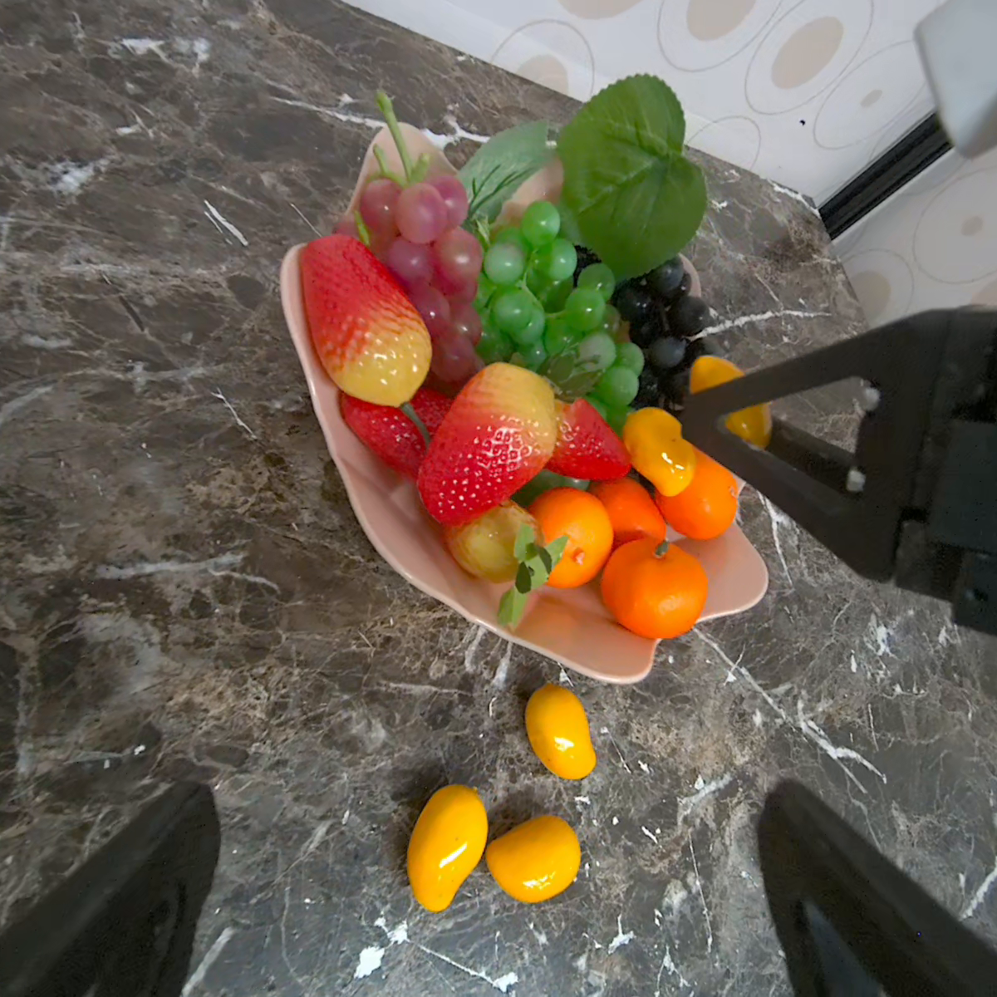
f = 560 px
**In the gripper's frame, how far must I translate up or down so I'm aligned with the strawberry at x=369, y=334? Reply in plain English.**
It's 50 millimeters up in the gripper's frame.

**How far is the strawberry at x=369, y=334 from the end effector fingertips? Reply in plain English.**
It's 141 millimeters.

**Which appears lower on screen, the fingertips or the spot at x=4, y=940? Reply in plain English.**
The spot at x=4, y=940 is lower in the picture.

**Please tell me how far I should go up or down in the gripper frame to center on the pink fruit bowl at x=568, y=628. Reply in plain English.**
It's 56 millimeters down in the gripper's frame.

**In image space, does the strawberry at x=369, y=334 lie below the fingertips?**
No.

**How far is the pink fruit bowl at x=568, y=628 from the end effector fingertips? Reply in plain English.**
It's 133 millimeters.

